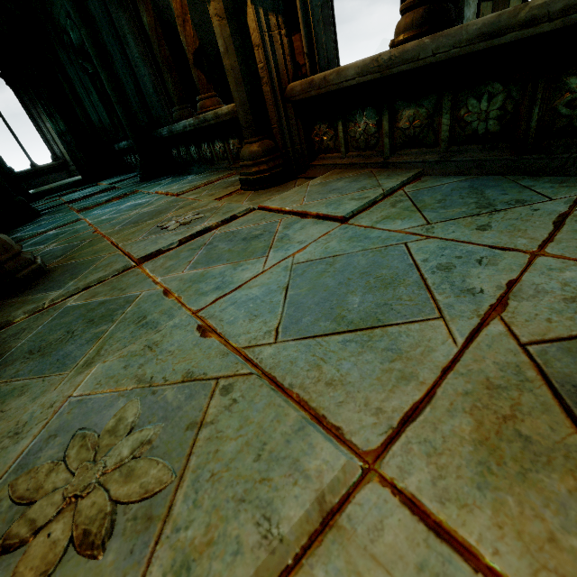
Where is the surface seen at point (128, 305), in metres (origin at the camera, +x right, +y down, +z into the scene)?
(-0.81, 0.08, 1.46)

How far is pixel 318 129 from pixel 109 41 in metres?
4.74

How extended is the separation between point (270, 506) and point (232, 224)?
74.4 inches

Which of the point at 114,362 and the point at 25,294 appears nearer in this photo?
the point at 114,362

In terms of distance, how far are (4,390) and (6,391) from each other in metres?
0.02

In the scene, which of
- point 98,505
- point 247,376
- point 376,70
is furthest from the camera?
point 376,70

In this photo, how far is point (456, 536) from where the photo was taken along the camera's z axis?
480 mm

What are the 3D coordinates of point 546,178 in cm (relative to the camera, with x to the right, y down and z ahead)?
(141, -60, 157)

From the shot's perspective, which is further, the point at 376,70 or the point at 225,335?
the point at 376,70

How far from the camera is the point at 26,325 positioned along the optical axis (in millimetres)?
1535

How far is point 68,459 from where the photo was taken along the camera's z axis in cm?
72

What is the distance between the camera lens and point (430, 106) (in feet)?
6.40

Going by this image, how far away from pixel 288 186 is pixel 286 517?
2774mm

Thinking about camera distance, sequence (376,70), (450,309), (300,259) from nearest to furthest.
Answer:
1. (450,309)
2. (300,259)
3. (376,70)

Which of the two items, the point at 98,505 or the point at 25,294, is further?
the point at 25,294

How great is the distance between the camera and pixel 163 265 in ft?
5.90

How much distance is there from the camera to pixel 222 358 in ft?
2.98

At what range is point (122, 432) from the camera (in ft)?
2.47

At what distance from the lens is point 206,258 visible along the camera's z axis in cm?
174

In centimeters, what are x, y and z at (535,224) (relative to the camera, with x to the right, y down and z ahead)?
(104, -27, 122)

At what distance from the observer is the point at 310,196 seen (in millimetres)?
2178

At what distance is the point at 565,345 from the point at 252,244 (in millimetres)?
1431

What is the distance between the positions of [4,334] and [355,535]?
188 centimetres
